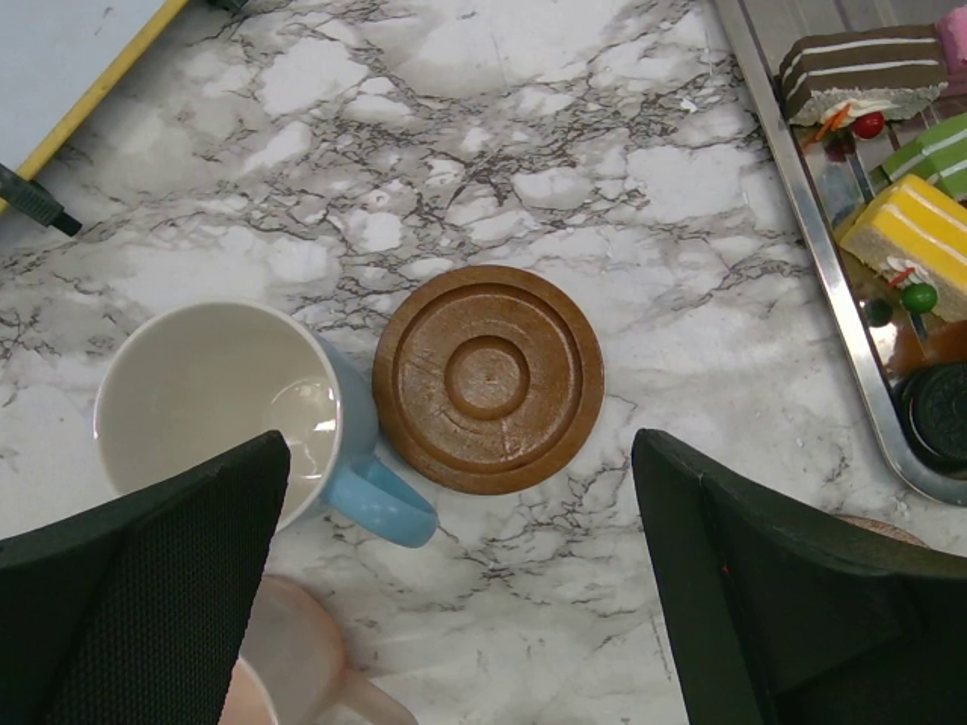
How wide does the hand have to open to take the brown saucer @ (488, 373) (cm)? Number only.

10.8

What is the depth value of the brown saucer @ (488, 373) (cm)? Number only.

28.5

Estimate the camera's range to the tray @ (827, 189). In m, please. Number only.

0.294

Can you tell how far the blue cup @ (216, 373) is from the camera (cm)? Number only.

23.7

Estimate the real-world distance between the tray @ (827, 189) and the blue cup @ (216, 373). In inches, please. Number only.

11.8

